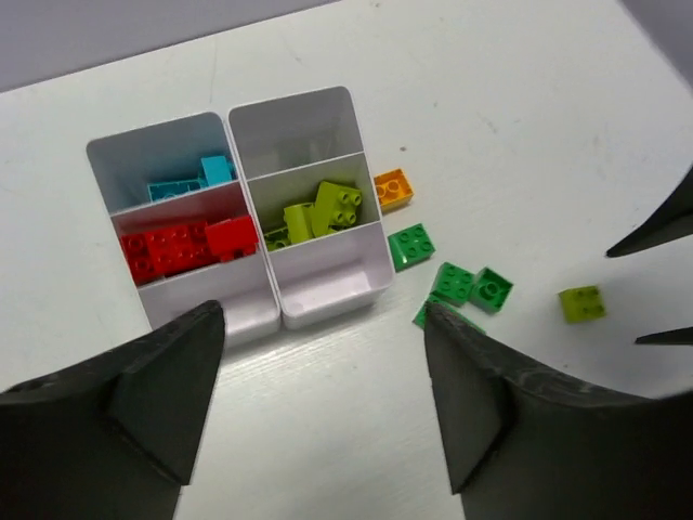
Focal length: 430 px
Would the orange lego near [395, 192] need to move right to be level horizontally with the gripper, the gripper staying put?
No.
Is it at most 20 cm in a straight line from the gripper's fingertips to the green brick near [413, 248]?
No.
